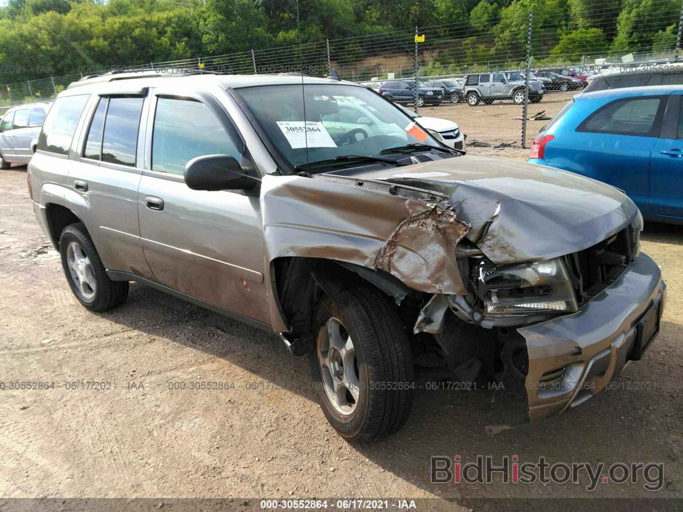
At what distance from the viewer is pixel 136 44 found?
45.2m

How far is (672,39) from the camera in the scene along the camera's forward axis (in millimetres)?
14195

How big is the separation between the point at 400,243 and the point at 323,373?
105 cm

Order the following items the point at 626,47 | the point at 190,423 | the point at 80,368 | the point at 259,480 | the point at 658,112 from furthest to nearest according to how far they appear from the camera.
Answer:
the point at 626,47, the point at 658,112, the point at 80,368, the point at 190,423, the point at 259,480

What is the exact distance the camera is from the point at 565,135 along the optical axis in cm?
591

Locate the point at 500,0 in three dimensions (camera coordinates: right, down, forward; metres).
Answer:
(15.06, -24.19, 50.16)

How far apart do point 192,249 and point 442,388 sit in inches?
69.7

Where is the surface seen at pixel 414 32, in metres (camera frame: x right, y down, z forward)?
(2.21, -6.73, 15.93)

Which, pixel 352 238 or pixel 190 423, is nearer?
pixel 352 238

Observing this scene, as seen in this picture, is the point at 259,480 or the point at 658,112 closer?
the point at 259,480

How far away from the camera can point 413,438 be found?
2824 millimetres

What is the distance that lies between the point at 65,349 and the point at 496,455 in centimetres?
320

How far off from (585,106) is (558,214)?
4208 mm

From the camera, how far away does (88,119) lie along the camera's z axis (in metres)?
4.19

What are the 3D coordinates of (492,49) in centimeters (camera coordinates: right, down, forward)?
(565, -772, 1973)

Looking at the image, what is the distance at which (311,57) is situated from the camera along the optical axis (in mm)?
15367

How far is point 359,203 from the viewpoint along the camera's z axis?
239 cm

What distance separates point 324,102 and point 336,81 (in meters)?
0.56

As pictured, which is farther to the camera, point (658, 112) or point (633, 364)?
point (658, 112)

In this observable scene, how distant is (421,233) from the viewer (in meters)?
2.20

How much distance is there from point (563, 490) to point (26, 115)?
14.2 m

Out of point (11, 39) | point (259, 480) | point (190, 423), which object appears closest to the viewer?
point (259, 480)

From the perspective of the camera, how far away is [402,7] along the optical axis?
29.0 meters
